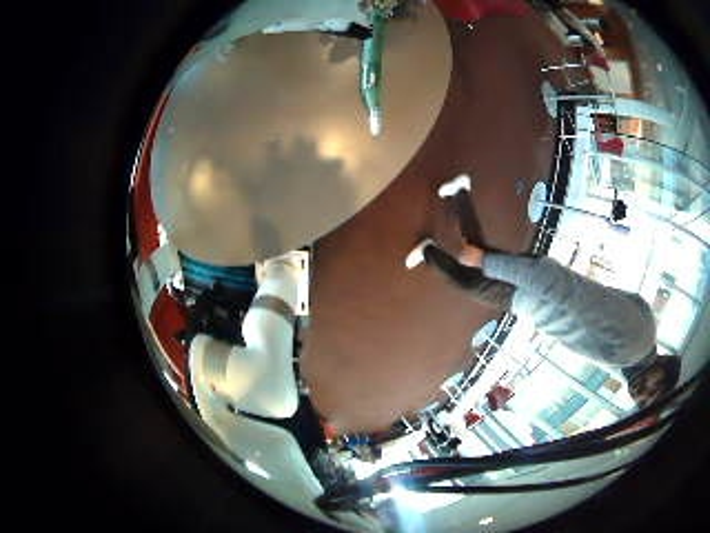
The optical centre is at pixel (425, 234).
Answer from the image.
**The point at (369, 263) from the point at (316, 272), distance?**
0.39 m

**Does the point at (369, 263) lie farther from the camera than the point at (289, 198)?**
yes

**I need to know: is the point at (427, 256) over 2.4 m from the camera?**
no

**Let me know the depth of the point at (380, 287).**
1.30 m

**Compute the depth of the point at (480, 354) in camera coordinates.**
2.73 m

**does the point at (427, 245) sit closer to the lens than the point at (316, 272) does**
no

